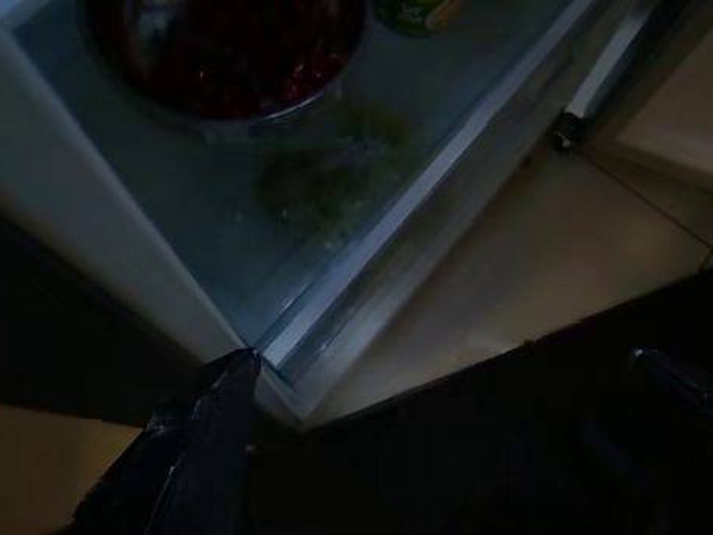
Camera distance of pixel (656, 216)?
~78.5cm

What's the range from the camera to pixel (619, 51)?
~63.6cm

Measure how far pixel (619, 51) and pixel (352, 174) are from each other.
~36.1cm

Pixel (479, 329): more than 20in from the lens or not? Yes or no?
yes

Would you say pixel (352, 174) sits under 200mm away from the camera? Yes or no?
no

